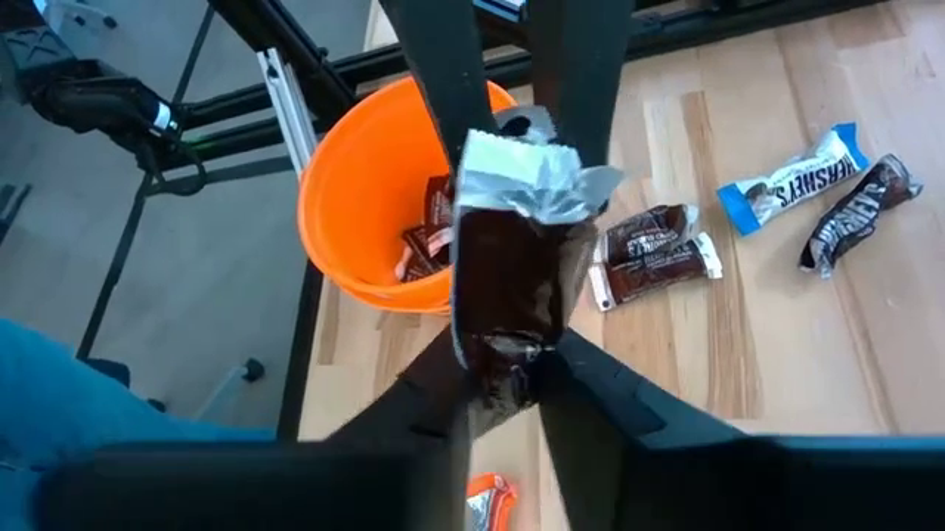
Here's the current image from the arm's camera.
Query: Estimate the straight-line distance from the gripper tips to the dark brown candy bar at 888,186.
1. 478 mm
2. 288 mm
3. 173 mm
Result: 2
